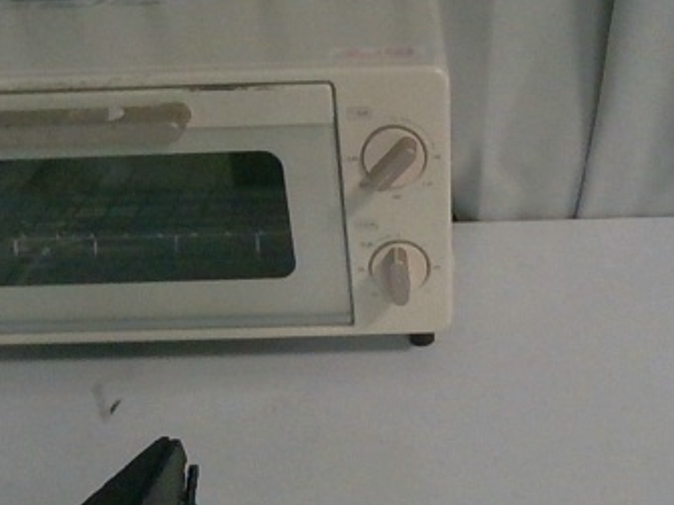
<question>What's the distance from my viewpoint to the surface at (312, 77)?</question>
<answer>41.4 centimetres.</answer>
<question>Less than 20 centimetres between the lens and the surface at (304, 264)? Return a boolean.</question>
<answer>False</answer>
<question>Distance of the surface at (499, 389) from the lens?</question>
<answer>50.0 centimetres.</answer>
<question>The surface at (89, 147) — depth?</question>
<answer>43.3 centimetres.</answer>
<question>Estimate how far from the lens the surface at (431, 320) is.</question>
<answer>47.6 centimetres.</answer>
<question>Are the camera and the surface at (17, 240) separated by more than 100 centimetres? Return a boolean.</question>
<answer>False</answer>
